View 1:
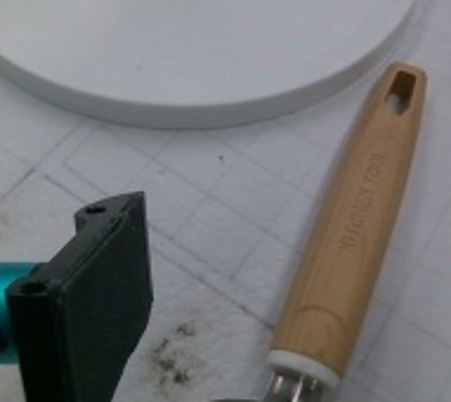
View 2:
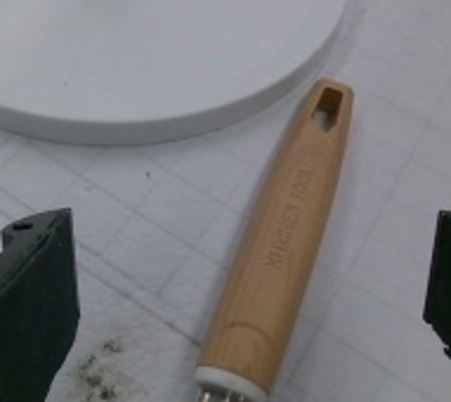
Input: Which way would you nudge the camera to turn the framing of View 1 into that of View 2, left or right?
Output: right
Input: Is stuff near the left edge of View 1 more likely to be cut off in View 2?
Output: yes
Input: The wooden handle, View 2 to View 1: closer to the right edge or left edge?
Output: right edge
